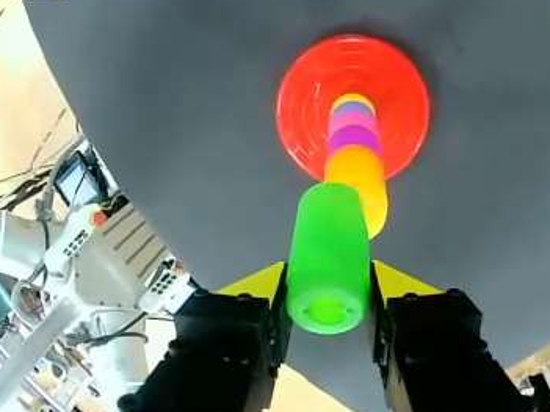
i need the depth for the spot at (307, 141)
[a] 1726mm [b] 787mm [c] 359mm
c
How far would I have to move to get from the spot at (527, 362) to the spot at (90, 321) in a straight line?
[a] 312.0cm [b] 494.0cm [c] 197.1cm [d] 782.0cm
c
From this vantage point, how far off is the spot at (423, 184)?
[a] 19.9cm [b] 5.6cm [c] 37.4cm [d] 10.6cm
c
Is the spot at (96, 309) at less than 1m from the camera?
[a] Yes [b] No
a
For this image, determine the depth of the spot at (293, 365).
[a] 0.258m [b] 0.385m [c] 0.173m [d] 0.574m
d
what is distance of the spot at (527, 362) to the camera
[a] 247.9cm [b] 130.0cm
b
